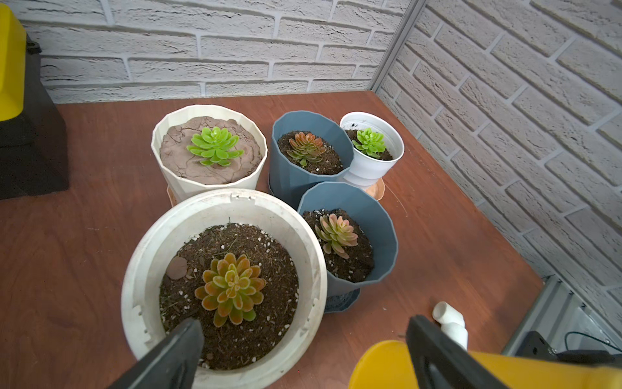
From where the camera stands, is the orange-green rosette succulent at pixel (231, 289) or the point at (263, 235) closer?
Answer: The orange-green rosette succulent at pixel (231, 289) is nearer the lens.
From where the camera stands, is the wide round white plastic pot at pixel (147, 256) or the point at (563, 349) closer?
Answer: The wide round white plastic pot at pixel (147, 256) is nearer the lens.
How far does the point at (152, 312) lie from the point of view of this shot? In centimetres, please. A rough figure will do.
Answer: It's about 18 centimetres away.
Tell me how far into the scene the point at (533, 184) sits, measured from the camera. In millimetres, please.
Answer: The point at (533, 184) sits about 530 millimetres away.
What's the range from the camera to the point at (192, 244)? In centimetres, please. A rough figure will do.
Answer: 24 centimetres or so.
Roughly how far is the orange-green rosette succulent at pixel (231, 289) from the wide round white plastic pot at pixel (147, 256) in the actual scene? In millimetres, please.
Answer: I'd say 75 millimetres.
